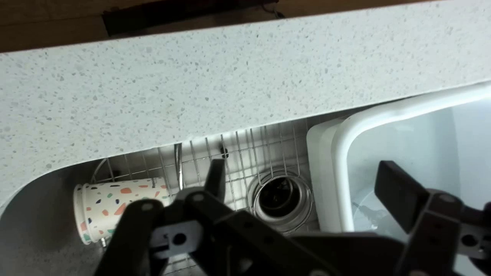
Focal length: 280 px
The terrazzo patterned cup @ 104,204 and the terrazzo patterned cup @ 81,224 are 1.4 inches apart.
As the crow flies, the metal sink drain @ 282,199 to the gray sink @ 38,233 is 16.1 inches.
